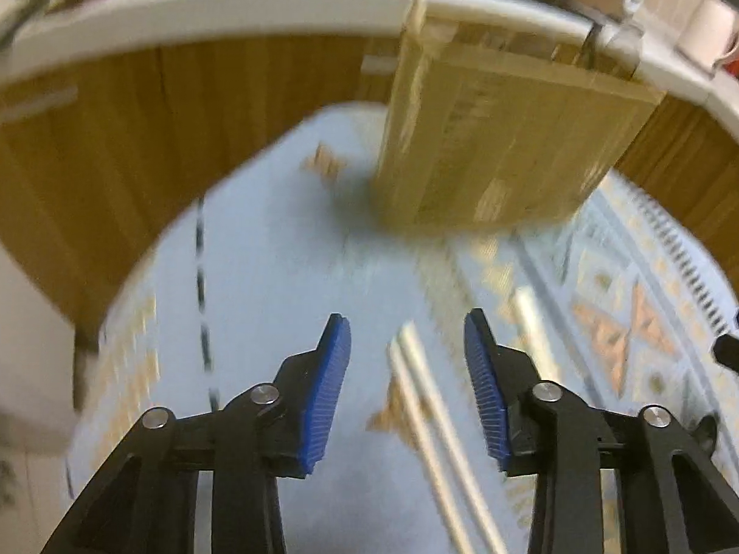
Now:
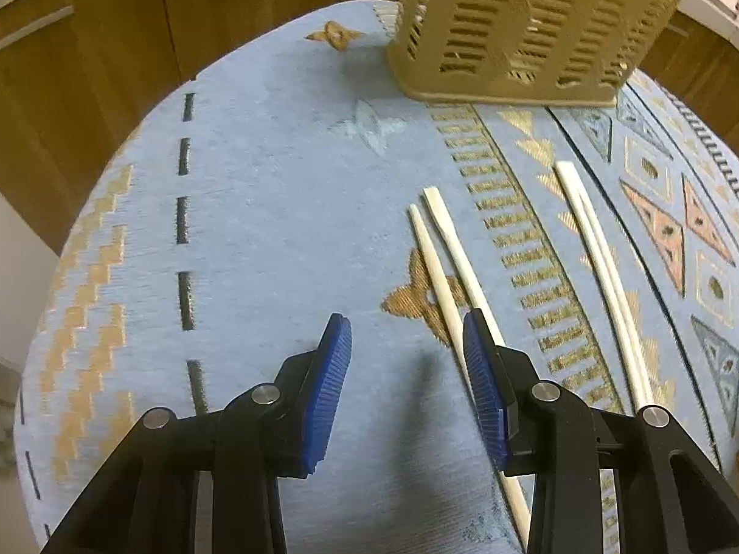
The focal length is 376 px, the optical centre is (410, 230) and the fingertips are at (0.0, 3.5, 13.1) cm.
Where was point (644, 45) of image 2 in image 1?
[604, 168]
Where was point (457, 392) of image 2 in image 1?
[421, 484]
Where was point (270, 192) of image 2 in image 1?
[275, 330]
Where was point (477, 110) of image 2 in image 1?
[449, 243]
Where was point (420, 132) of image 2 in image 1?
[398, 274]
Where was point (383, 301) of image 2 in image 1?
[367, 420]
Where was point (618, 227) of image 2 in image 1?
[564, 344]
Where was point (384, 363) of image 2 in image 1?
[366, 464]
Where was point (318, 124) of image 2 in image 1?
[312, 266]
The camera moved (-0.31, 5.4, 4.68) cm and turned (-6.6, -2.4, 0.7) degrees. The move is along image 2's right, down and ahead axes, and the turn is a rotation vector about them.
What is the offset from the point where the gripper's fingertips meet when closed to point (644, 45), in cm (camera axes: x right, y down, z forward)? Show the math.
Same point in image 1: (604, 168)
Lens distortion: too large to triangulate
Estimated depth ≈ 21.0 cm
Right of the camera ≈ 17.1 cm
Down from the camera ≈ -13.6 cm
From the fingertips = (right, down, depth) − fingertips = (17.1, -13.6, 21.0) − (0.0, 3.5, 13.1) = (17.1, -17.1, 7.9) cm
Between the fingers? no
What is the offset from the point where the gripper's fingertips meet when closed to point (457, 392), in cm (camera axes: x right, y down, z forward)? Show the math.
Same point in image 1: (421, 484)
Lens distortion: too large to triangulate
Estimated depth ≈ 13.9 cm
Right of the camera ≈ 1.9 cm
Down from the camera ≈ 6.4 cm
From the fingertips = (right, down, depth) − fingertips = (1.9, 6.4, 13.9) − (0.0, 3.5, 13.1) = (1.9, 2.9, 0.8) cm
Between the fingers? no
